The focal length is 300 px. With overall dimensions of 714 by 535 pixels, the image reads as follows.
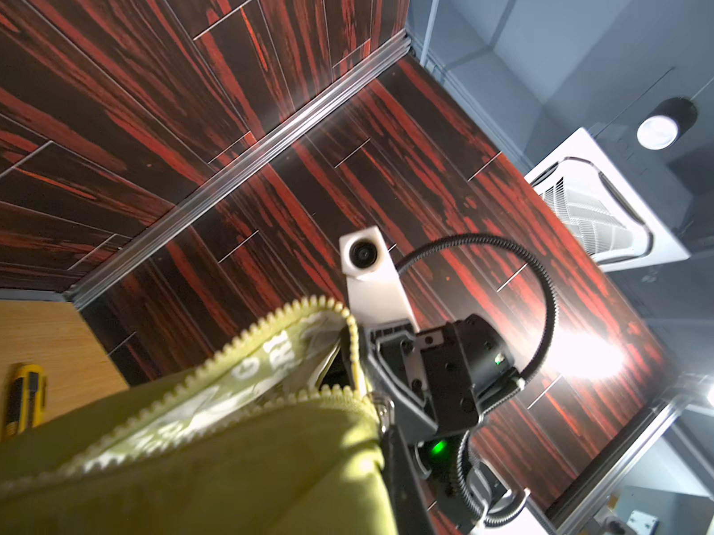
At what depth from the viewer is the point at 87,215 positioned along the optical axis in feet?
1.84

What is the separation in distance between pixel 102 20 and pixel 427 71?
0.64m

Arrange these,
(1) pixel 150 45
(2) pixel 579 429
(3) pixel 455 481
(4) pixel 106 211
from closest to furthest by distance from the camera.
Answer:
(3) pixel 455 481, (1) pixel 150 45, (4) pixel 106 211, (2) pixel 579 429

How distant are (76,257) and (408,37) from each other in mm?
861

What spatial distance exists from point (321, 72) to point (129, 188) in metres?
0.43

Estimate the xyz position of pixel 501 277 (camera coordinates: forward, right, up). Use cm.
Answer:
(66.9, 33.3, -2.3)

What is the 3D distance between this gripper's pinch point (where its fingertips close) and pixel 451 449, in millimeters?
203

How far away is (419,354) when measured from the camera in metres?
0.18

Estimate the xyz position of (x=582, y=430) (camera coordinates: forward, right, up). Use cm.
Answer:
(63.7, 50.7, -34.3)

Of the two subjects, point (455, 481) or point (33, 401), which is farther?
point (33, 401)

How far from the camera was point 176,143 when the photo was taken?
0.56 m

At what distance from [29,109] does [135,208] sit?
245 mm

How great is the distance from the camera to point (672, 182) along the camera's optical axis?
1908mm

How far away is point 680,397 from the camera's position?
0.61 metres

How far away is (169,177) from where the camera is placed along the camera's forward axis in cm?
61.6

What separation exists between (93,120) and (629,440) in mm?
1114

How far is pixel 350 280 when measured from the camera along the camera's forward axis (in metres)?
0.23

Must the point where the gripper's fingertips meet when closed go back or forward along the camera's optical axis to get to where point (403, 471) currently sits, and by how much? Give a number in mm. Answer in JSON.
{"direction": "back", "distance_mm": 22}

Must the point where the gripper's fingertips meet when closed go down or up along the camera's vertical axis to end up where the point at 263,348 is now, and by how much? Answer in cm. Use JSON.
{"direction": "up", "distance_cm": 2.7}

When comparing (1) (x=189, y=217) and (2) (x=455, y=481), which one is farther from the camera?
(1) (x=189, y=217)

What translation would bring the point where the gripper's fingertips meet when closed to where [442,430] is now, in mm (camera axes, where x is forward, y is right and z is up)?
(72, 43, -33)

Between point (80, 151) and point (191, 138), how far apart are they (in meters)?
0.16

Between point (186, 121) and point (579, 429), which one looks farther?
point (579, 429)

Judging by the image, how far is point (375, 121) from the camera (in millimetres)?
738

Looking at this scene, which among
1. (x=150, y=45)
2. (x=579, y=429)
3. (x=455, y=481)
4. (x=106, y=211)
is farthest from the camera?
(x=579, y=429)

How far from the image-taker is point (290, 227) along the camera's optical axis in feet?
2.32

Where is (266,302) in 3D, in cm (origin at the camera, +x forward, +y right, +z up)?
(68.3, -19.9, -7.3)
